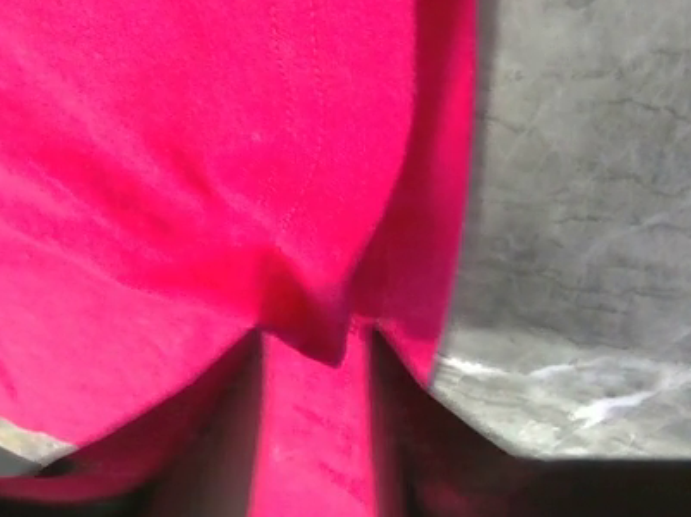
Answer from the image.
Compared with the spot at pixel <538, 149>, the cloth near <83, 107> is farther from the lens by 3.4 centimeters.
Straight-line distance, the spot at pixel <629, 12> to the cloth near <83, 107>: 10.7 centimeters.
The spot at pixel <436, 73> is at a depth of 10.4 centimeters.
Seen from the camera, the spot at pixel <629, 12> lies at a depth of 8.7 centimeters.
The distance from the camera to the spot at pixel <350, 57> is 10.8 centimeters.
A straight line from the spot at pixel <436, 73> to the spot at pixel <276, 109> would be 3.2 centimeters long.
